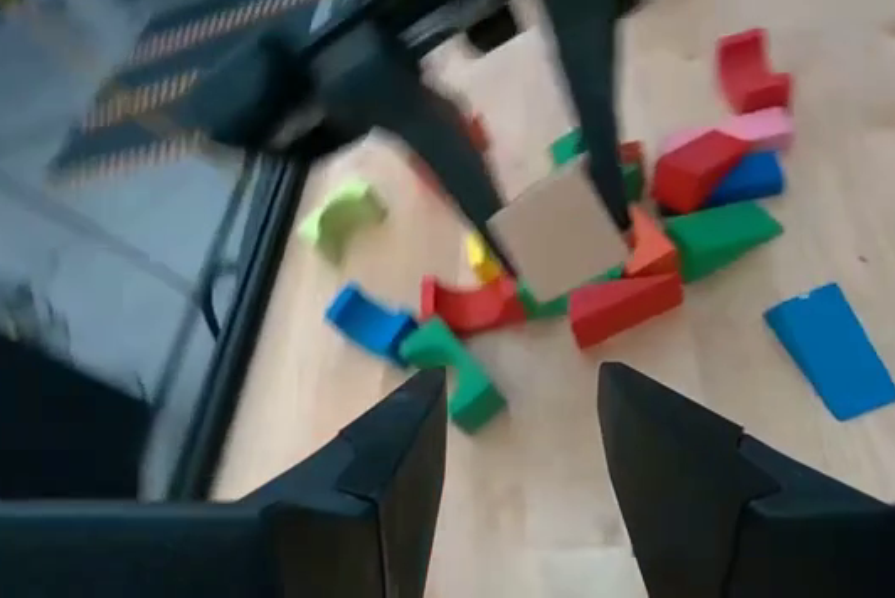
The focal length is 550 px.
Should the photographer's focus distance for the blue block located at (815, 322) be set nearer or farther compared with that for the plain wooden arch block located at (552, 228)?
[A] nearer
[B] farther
[B]
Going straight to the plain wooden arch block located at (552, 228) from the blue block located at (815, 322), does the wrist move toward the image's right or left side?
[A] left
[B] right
[A]
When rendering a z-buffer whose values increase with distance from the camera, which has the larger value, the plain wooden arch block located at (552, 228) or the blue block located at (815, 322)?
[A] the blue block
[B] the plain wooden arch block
[A]
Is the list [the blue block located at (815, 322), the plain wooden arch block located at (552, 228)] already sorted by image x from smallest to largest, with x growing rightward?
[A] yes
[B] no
[B]
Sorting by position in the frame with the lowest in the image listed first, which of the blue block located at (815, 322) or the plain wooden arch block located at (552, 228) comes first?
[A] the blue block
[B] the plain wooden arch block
[A]
